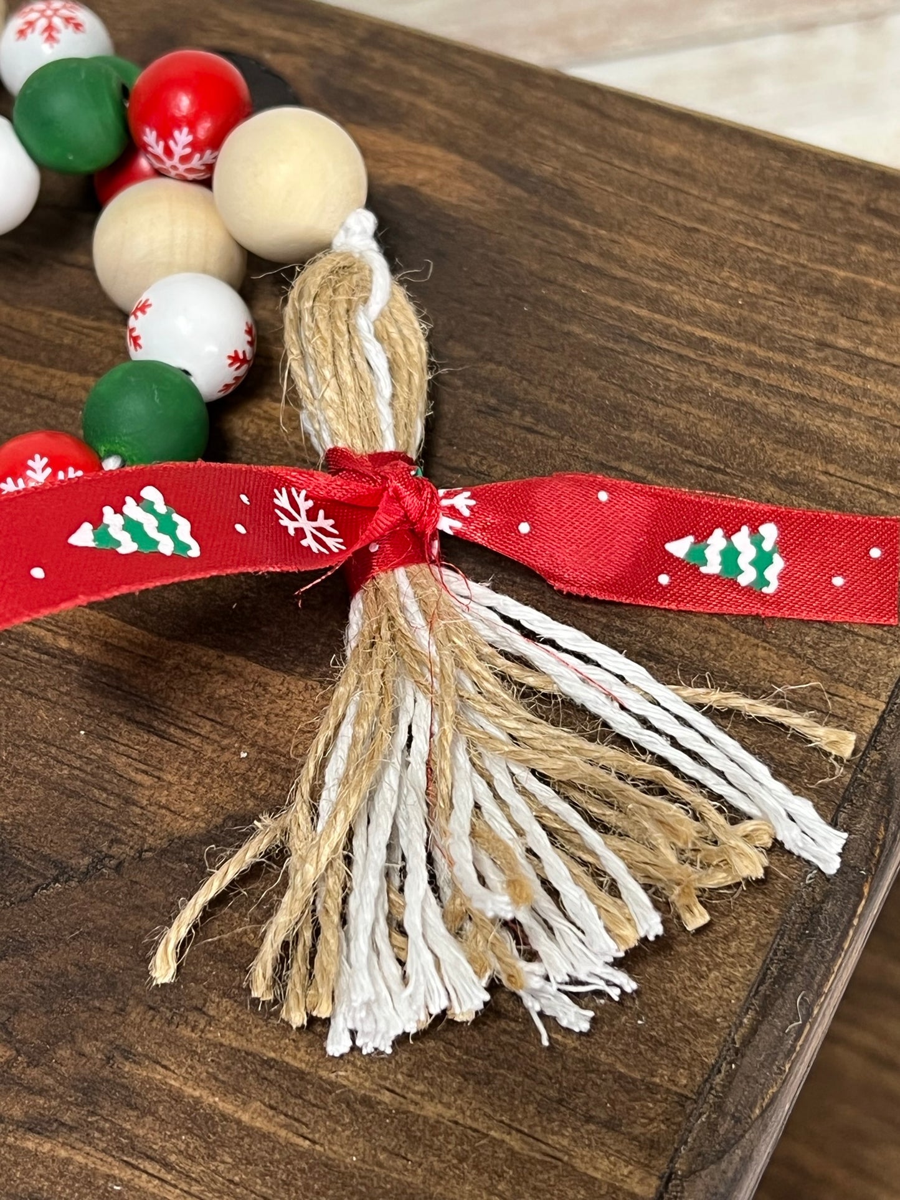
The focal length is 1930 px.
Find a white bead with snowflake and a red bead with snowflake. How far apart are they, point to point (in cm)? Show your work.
White bead with snowflake: at (195, 330), depth ≈ 24.6 cm
Red bead with snowflake: at (187, 111), depth ≈ 25.8 cm
Gap in the image plane ≈ 3.1 cm
Depth gap = 25.8 - 24.6 = 1.2 cm
Distance = sqrt(gap in the image plane^2 + depth gap^2) = sqrt(3.1^2 + 1.2^2) = 3.3 cm
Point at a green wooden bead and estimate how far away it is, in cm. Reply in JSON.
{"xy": [146, 414], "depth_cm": 23.9}
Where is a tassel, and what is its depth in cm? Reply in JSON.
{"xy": [475, 762], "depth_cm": 22.4}
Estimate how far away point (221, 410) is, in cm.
25.8
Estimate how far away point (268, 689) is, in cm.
23.4
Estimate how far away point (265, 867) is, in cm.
22.4
